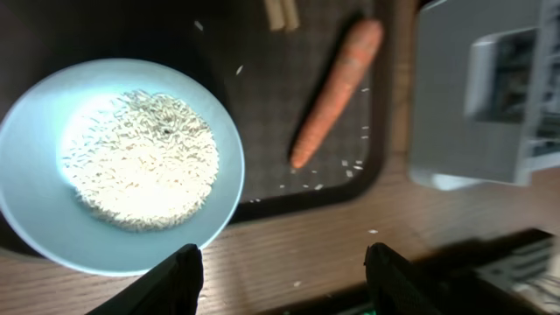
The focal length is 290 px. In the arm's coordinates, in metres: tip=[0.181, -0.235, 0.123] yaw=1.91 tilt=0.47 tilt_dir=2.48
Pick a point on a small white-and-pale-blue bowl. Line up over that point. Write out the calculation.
Small white-and-pale-blue bowl: pixel (79, 241)
Going straight down, the gripper lands at: (217, 176)
Error right in the picture: about -0.082 m
Error up in the picture: about -0.028 m
Picture right, in the arm's axes = (cos(yaw), sin(yaw)) = (cos(1.91), sin(1.91)) = (-0.333, 0.943)
Picture up, in the arm's axes = (-sin(yaw), cos(yaw)) = (-0.943, -0.333)
Move = error right * picture right + error up * picture up = -0.082 * (-0.333, 0.943) + (-0.028) * (-0.943, -0.333) = (0.054, -0.068) m
Target = tip + move = (0.181, -0.235) + (0.054, -0.068) = (0.235, -0.303) m
Distance to move = sqrt(0.054^2 + (-0.068)^2) = 0.087 m
Lined up before moving (within 0.02 m)? 0.087 >= 0.02, so no
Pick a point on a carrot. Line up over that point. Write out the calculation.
Carrot: pixel (364, 38)
Going straight down, the gripper lands at: (217, 176)
Error right in the picture: about 0.111 m
Error up in the picture: about 0.098 m
Picture right, in the arm's axes = (cos(yaw), sin(yaw)) = (cos(1.91), sin(1.91)) = (-0.333, 0.943)
Picture up, in the arm's axes = (-sin(yaw), cos(yaw)) = (-0.943, -0.333)
Move = error right * picture right + error up * picture up = 0.111 * (-0.333, 0.943) + 0.098 * (-0.943, -0.333) = (-0.129, 0.072) m
Target = tip + move = (0.181, -0.235) + (-0.129, 0.072) = (0.052, -0.163) m
Distance to move = sqrt((-0.129)^2 + 0.072^2) = 0.148 m
Lined up before moving (within 0.02 m)? 0.148 >= 0.02, so no
